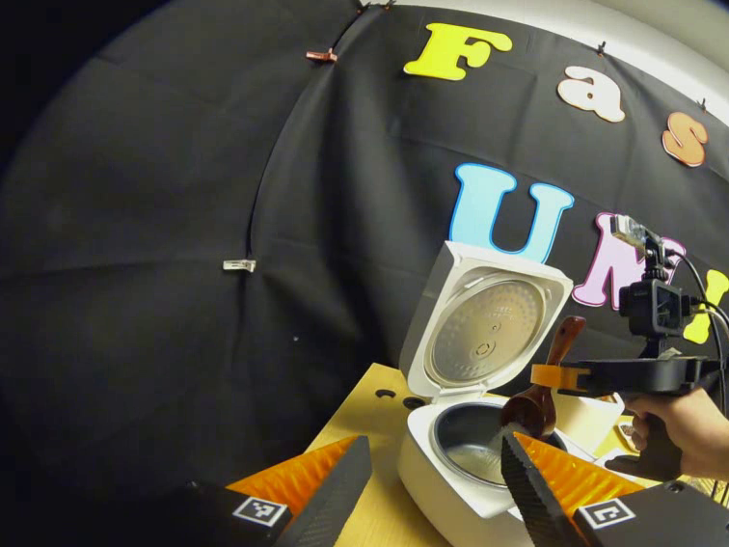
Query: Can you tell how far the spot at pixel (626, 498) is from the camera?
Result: 4.1 cm
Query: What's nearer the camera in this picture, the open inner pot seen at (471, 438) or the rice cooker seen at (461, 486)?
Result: the rice cooker
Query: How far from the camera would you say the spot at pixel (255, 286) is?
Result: 85.0 cm
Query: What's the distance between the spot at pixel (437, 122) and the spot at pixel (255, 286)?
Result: 71.2 cm
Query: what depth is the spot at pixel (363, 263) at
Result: 80.8 cm
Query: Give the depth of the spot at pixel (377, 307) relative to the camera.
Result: 81.5 cm
